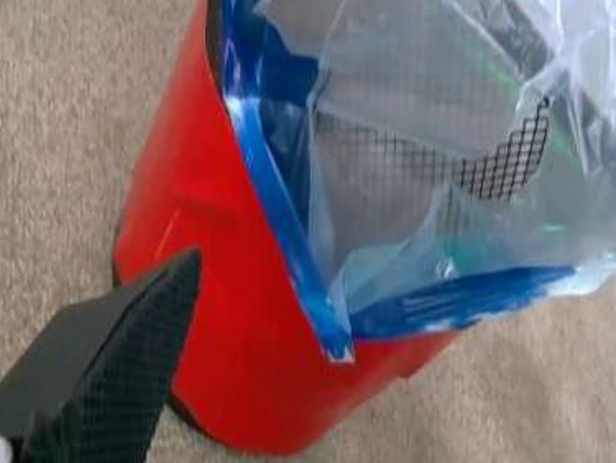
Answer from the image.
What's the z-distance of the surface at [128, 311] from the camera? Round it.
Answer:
roughly 10 centimetres
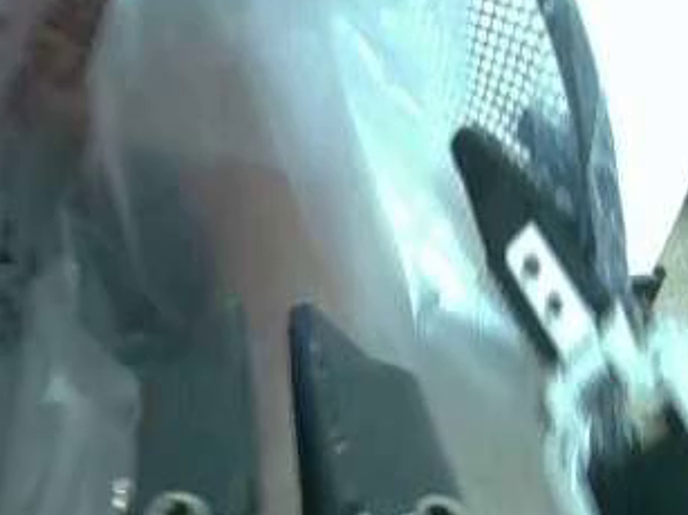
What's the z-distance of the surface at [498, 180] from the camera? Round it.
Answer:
roughly 21 centimetres
